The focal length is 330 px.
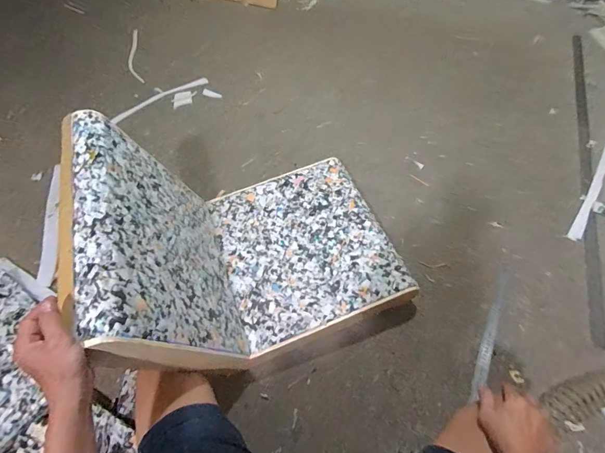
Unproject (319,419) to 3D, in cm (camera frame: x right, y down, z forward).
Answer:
(4.1, 45.6, 79.4)

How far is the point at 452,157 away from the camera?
1.222 meters

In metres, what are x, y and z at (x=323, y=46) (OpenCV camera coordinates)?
(0.115, -0.987, 1.813)

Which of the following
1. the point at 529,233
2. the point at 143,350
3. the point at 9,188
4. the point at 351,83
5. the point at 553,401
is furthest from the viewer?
the point at 351,83

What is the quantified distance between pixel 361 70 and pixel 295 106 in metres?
0.437

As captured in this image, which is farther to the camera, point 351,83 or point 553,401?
point 351,83

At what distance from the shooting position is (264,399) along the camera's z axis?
827 millimetres

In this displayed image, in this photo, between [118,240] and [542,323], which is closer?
[118,240]

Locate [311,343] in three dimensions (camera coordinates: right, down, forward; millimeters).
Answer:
(23, 313, 893)

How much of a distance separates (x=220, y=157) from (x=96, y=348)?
38.02 inches

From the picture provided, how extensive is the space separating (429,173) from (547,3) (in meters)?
1.551

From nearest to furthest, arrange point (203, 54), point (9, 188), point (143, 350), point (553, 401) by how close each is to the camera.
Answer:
point (143, 350) < point (553, 401) < point (9, 188) < point (203, 54)

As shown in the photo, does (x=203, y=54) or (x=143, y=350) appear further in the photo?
(x=203, y=54)

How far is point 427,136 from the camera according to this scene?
128.4 cm

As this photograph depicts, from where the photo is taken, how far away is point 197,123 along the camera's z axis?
141.0 cm

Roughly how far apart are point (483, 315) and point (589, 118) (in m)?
1.009

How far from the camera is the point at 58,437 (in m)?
0.383

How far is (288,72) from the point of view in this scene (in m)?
1.619

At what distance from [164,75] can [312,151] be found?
88.2 centimetres

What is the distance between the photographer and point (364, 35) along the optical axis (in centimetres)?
177.9

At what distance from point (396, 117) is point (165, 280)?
3.698 feet

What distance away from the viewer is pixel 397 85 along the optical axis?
1.489m

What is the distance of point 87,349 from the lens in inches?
16.83
